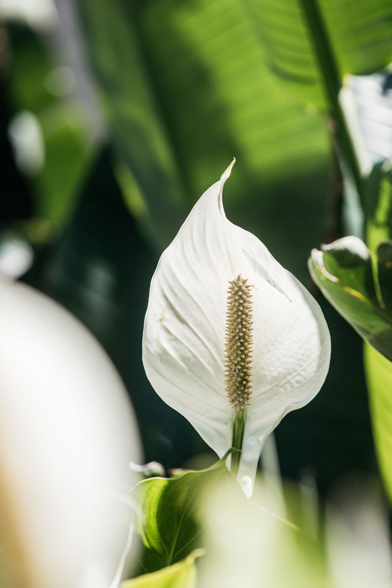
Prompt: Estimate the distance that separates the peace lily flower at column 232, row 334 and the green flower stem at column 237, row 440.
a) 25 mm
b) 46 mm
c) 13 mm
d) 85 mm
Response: b)

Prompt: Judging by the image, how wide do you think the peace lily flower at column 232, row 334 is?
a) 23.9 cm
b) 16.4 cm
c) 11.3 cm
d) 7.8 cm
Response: d)

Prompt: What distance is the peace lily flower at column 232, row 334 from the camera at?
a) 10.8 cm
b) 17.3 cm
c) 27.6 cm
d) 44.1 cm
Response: c)

